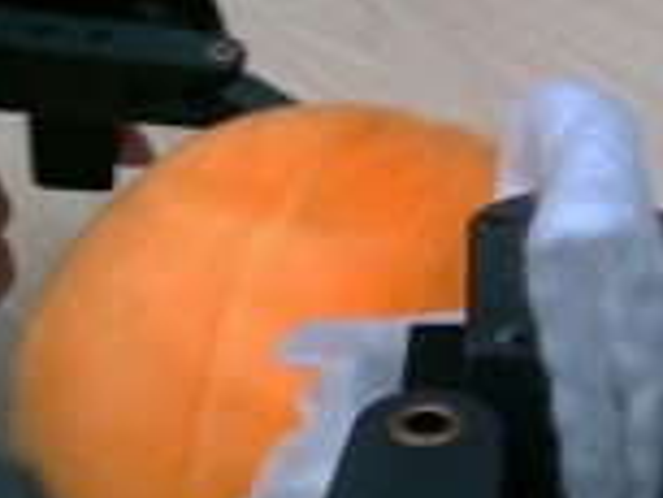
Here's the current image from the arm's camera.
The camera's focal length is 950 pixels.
### Give me the range from the camera to the spot at (595, 313). Reply in plain English.
I'd say 7.5 centimeters.

### What's the 3D distance the spot at (595, 313) to the spot at pixel (509, 456)? Reply in plain English.
Straight line: 1.4 centimeters.

### From this vantage point, how far off is the spot at pixel (279, 400)? Reply in plain English.
I'd estimate 10.7 centimeters.

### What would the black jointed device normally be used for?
gripping and picking things up

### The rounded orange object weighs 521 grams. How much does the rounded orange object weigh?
The rounded orange object weighs 521 grams.

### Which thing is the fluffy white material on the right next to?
It is next to a black part of the gripper.

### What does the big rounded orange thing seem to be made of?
It seems to be made of soft, fuzzy fabric.

